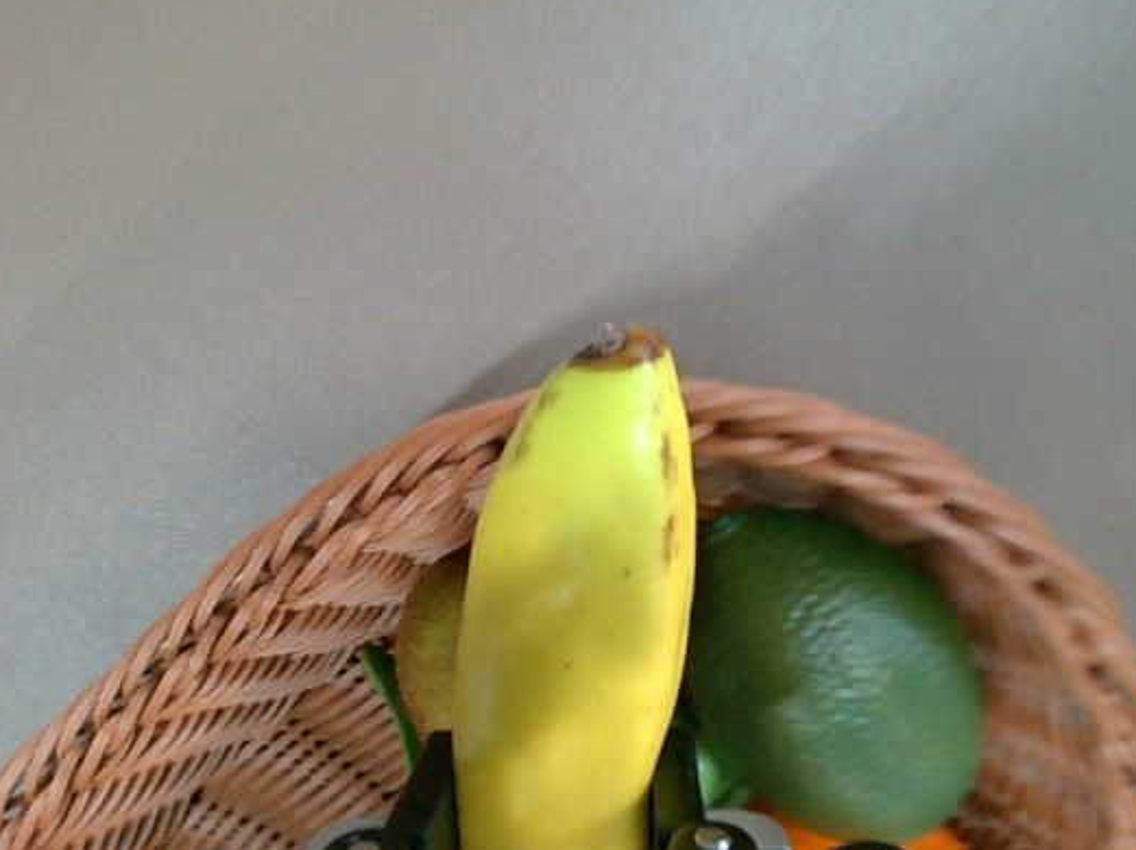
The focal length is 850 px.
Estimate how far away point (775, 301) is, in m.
0.229
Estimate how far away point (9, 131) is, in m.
0.219
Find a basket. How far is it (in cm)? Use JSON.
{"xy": [197, 683], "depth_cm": 18.8}
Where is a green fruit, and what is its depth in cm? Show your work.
Position in the image: (838, 670)
Edges: (819, 828), (854, 530)
Size in pixels = sqrt((854 - 819)**2 + (828 - 530)**2) = 300 px
Physical size ~ 6.6 cm
Depth = focal length * physical size / size in pixels = 850 * 6.6 / 300 = 18.7 cm
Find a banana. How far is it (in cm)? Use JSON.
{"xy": [568, 637], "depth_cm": 13.1}
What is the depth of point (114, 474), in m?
0.240
